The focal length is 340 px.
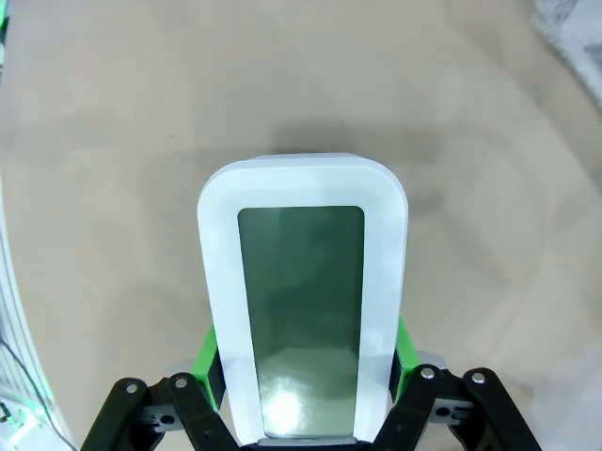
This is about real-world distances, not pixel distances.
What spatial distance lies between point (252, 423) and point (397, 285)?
0.264 ft

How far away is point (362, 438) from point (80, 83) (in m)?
0.233

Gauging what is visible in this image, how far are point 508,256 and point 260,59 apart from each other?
0.168 meters

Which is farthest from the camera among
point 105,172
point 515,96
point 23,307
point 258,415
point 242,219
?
point 23,307

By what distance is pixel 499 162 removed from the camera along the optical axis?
0.505ft

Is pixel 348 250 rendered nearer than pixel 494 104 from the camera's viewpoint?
Yes

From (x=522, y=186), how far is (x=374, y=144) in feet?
0.280

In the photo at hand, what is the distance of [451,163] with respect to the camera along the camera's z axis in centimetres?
15.6

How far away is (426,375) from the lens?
0.319ft

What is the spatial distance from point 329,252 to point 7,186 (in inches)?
9.19

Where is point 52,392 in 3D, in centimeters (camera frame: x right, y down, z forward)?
(-23.3, 14.9, 23.3)

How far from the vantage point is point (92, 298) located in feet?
0.640

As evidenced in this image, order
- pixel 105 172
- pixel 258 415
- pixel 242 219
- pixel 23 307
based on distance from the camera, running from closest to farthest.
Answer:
pixel 242 219, pixel 258 415, pixel 105 172, pixel 23 307

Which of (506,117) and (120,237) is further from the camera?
(120,237)

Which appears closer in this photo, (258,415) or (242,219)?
(242,219)

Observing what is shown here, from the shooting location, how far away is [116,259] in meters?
0.185

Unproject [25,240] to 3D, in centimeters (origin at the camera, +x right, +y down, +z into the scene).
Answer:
(-19.7, 0.5, 18.8)

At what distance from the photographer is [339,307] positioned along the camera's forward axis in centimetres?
10.7

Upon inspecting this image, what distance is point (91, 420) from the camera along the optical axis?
9.31 inches

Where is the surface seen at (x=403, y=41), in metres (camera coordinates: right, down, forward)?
(0.049, -0.091, 0.141)

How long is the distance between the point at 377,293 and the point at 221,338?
54 mm

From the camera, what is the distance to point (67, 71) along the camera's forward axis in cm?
15.3

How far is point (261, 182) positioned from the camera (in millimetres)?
96
